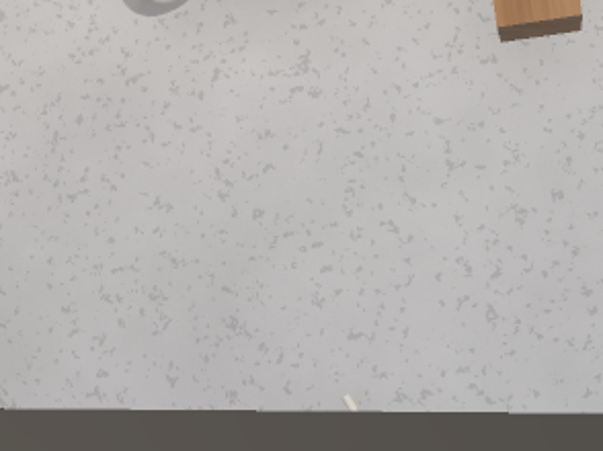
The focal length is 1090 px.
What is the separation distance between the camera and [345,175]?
18.57 inches

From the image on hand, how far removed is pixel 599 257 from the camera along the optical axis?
0.44 meters

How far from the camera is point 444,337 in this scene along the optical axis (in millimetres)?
457

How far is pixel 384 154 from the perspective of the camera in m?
0.47

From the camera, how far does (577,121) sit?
450 mm
